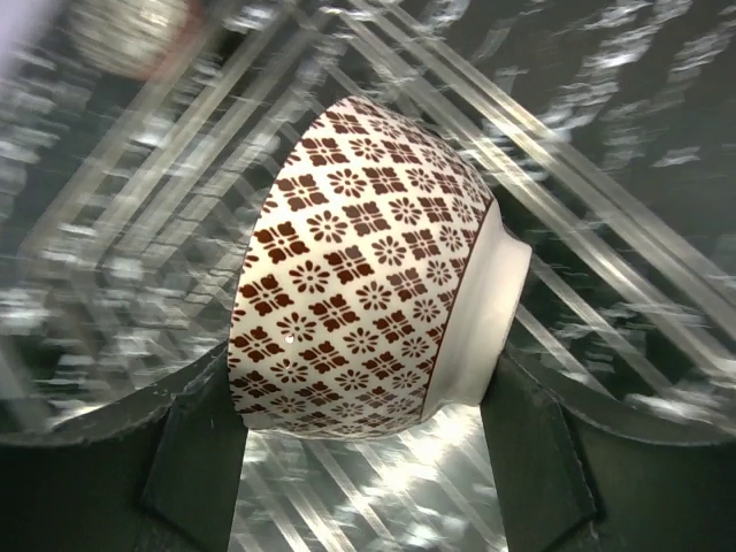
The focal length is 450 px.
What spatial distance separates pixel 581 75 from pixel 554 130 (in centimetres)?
4.3

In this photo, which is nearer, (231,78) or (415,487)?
(415,487)

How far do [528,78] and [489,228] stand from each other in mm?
267

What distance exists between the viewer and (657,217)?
0.987 feet

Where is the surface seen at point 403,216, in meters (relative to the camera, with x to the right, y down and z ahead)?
(0.007, -0.015, 0.107)

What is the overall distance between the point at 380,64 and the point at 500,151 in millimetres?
127

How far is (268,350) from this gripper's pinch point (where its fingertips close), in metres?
0.05

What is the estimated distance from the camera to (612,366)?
1.000ft

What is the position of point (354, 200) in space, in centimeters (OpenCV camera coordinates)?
(-0.4, -1.9, 10.4)

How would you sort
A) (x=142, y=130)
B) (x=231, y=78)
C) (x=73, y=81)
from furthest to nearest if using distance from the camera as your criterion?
(x=73, y=81) > (x=142, y=130) > (x=231, y=78)

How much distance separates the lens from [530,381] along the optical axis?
0.326 ft

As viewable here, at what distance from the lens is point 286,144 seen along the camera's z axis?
0.40 metres

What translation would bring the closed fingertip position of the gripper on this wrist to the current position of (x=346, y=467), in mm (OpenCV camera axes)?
(-19, 132, 215)

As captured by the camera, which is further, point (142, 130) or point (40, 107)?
point (40, 107)

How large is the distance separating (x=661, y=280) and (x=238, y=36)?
414 millimetres

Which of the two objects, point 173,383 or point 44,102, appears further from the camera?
point 44,102

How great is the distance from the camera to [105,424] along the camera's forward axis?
0.07 meters

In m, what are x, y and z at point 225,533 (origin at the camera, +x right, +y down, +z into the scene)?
(-0.028, 0.048, 0.084)

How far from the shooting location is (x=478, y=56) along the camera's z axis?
34.7 centimetres

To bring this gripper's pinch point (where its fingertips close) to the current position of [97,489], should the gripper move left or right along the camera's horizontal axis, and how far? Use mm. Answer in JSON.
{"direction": "left", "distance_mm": 30}

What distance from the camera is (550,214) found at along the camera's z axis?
323 mm

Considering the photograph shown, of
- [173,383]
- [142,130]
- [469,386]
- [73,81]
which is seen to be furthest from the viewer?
[73,81]

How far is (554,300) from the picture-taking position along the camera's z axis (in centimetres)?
31.9

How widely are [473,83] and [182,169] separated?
0.923 feet

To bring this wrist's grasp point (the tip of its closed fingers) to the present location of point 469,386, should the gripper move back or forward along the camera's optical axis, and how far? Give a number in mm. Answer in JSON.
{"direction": "back", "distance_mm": 31}

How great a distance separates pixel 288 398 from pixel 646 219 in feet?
0.95

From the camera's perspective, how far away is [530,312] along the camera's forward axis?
32.4 cm
